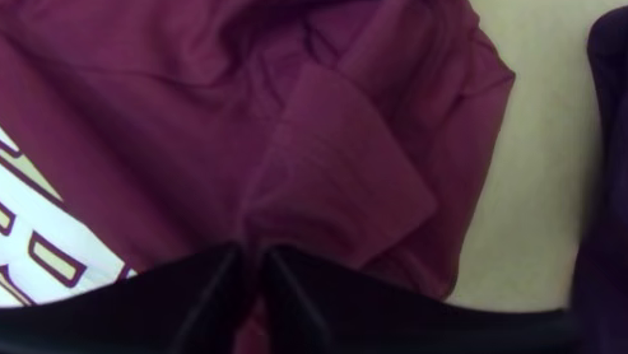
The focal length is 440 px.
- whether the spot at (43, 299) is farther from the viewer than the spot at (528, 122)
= No
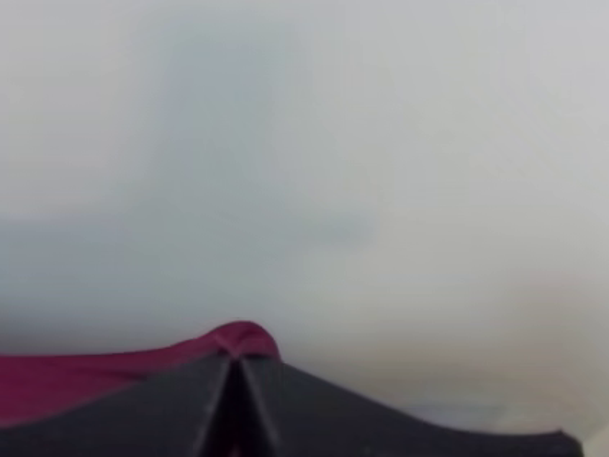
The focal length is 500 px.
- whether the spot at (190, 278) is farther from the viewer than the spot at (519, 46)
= Yes
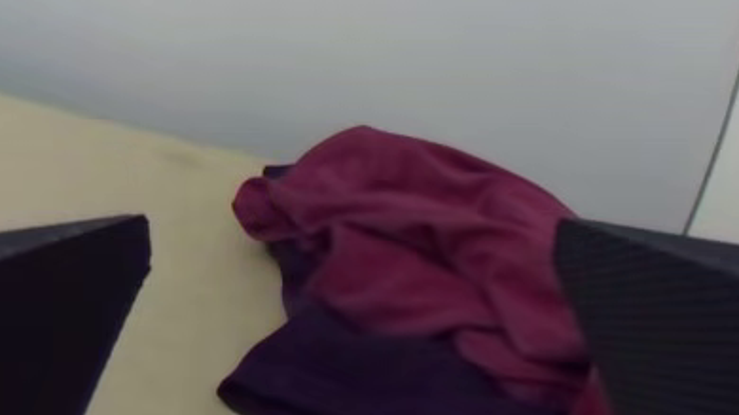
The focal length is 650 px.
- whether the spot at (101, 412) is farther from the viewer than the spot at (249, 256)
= No
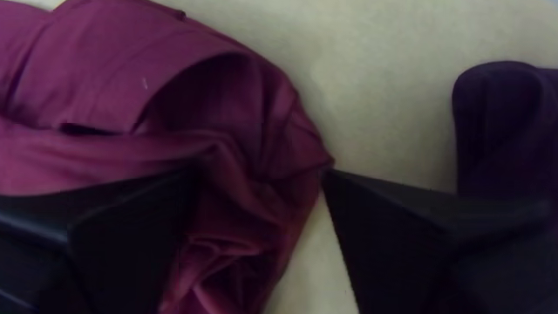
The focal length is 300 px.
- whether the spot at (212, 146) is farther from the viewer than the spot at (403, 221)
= Yes
